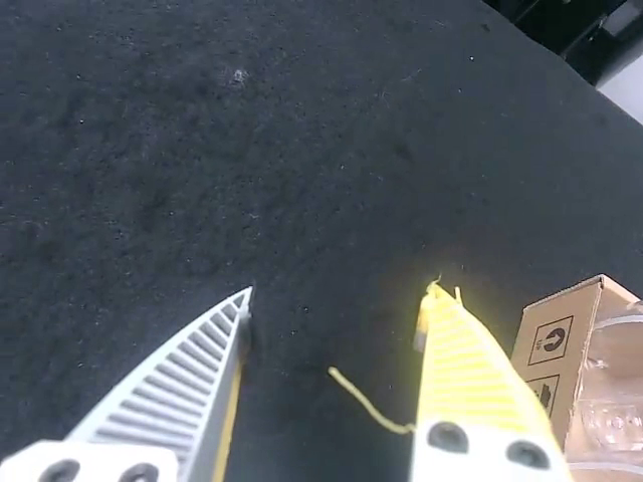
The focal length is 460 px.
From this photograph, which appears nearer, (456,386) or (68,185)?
(456,386)

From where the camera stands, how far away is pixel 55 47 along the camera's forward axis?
23.5cm

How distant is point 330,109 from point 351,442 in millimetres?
182

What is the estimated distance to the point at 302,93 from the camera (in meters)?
0.274

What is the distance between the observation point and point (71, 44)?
239 millimetres

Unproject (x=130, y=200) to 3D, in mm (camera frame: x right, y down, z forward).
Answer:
(-84, -17, 214)

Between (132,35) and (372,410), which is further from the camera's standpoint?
(132,35)

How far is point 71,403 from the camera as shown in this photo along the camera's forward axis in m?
0.174

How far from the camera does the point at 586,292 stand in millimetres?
221

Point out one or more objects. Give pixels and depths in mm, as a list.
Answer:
- box (558,342): 219 mm

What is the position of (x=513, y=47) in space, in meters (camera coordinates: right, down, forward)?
(0.159, -0.147, 0.358)

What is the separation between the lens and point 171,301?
20.0 cm

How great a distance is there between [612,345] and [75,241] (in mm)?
261

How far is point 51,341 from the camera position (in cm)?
18.0

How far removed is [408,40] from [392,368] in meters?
0.229

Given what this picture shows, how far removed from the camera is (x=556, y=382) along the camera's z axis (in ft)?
0.668

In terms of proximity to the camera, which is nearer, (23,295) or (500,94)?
(23,295)

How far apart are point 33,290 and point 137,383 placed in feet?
0.402
